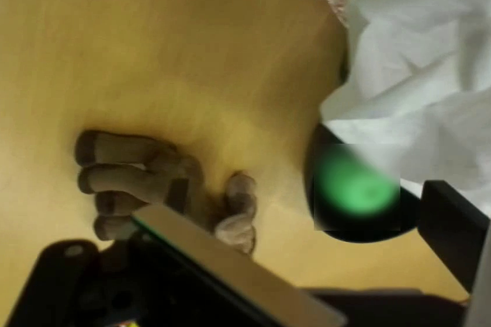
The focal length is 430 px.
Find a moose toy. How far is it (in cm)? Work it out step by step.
Pixel: (125, 179)
Endpoints: (77, 182), (256, 200)
Size in the image = sqrt((256 - 77)^2 + (200 - 182)^2) = 180 px
Actual size ≈ 19.0 cm
Distance = focal length * actual size / size in the image = 430 * 19.0 / 180 = 45.4 cm
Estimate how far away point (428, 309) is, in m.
0.090
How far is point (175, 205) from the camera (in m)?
0.138
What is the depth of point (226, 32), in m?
0.385
